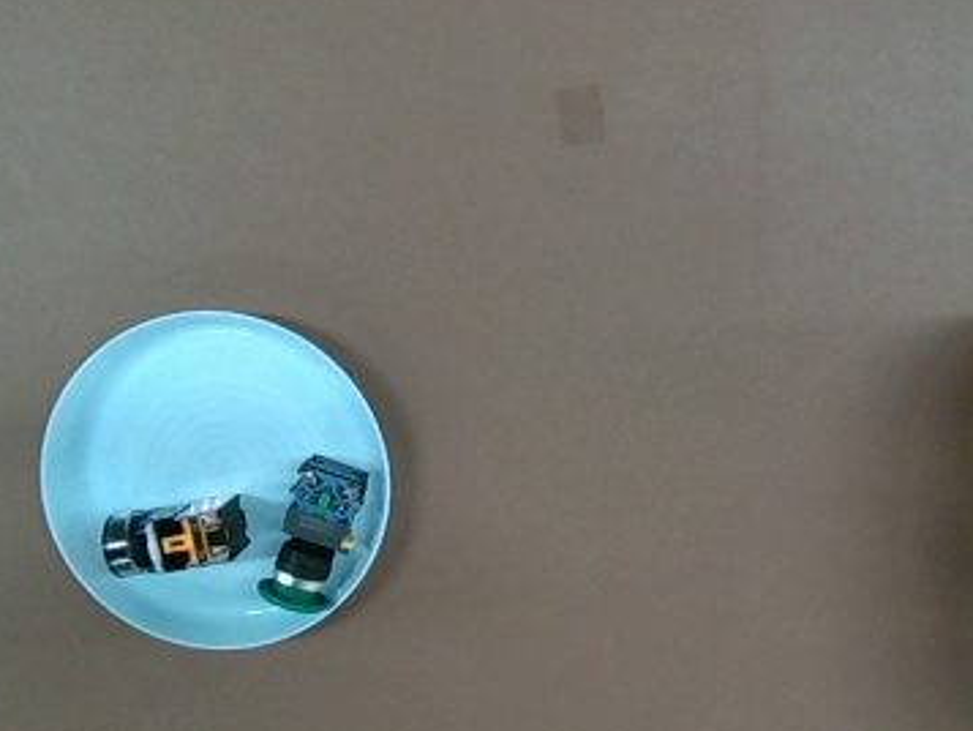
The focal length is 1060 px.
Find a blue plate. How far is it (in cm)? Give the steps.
Pixel: (205, 391)
Endpoints: (39, 481), (391, 481)
Apparent size = 391 - 39 = 352 px
True size ≈ 18.6 cm
Depth = focal length × true size / apparent size = 1060 × 18.6 / 352 = 56.0 cm
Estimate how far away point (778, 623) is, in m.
0.59
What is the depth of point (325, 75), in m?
0.55
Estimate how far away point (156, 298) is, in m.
0.56
